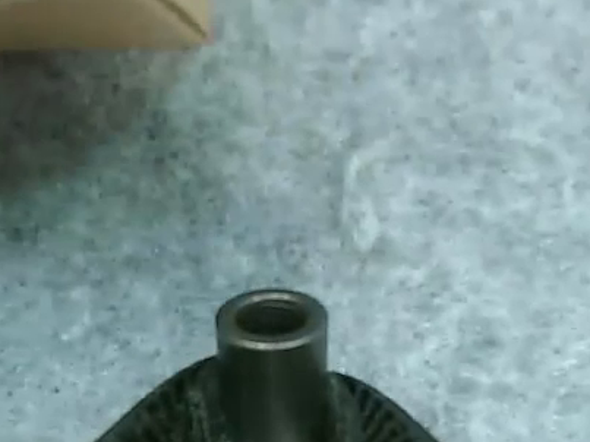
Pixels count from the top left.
Could you work out the distance between the grey carpet located at column 530, row 199 and the dark sleeve located at column 270, row 411? Roughly is fine.
Answer: 70 mm
Could you work out the distance between the surface at column 475, row 97 and the surface at column 8, row 2? Roughly is fine.
Answer: 87 mm
Could you work out the distance between the surface at column 352, row 362 and the surface at column 508, row 324? Roughly is fine.
Answer: 35 mm
